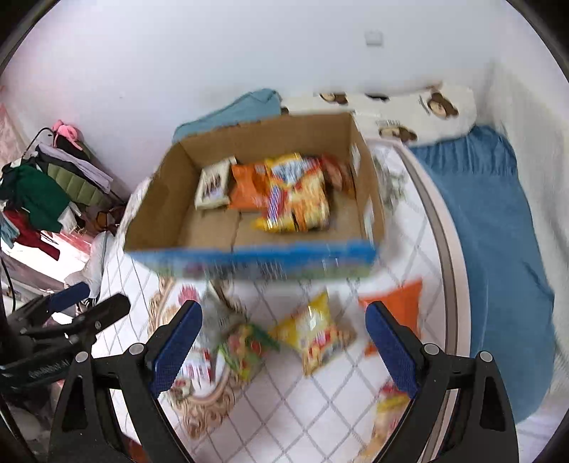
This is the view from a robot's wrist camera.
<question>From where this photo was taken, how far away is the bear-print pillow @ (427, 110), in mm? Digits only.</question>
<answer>696</answer>
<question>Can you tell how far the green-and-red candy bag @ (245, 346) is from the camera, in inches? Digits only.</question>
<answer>10.8</answer>
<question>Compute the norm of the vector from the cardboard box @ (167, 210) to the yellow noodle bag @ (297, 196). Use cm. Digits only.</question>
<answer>23.2</answer>
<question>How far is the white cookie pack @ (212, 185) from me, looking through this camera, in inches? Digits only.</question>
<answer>14.8</answer>
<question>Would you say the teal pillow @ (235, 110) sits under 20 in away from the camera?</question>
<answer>No</answer>
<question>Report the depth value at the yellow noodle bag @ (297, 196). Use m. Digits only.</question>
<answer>0.319</answer>
